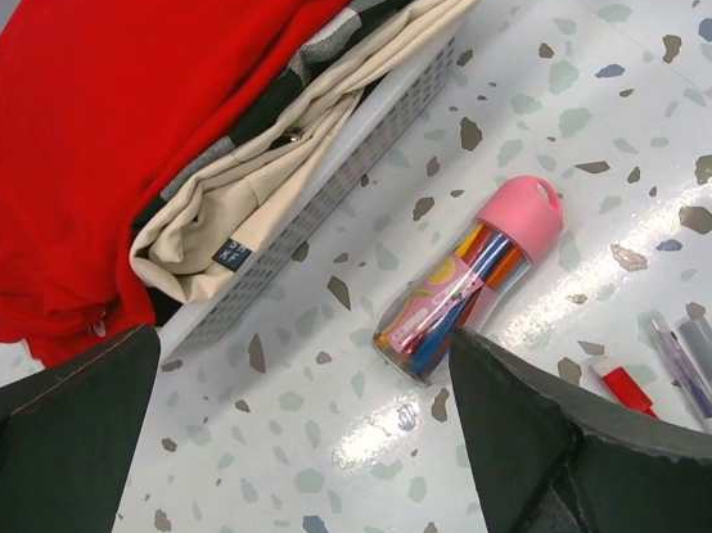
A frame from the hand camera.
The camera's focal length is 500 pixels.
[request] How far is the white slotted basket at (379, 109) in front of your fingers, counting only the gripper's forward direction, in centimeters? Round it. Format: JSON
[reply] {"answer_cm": 13}
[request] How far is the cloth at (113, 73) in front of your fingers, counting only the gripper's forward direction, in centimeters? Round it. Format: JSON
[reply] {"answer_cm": 15}
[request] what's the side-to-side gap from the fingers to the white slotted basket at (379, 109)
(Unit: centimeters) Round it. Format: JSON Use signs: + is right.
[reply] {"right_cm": 3}
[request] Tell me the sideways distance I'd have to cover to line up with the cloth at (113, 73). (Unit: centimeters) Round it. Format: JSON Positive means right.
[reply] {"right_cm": -10}
